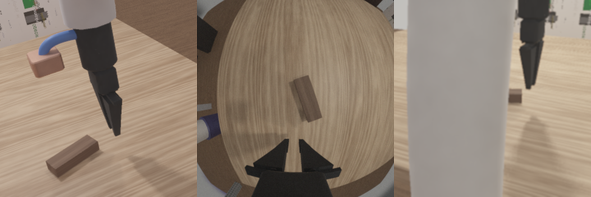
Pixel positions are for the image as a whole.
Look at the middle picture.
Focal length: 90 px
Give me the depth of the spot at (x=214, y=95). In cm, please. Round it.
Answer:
Around 111 cm
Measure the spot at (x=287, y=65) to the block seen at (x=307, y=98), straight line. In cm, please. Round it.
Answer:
Around 9 cm
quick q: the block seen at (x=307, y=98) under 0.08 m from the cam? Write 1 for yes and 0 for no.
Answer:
0
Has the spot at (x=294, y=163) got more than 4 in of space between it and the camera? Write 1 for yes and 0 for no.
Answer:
1
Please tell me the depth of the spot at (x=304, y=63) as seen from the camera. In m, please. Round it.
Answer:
Around 0.19 m
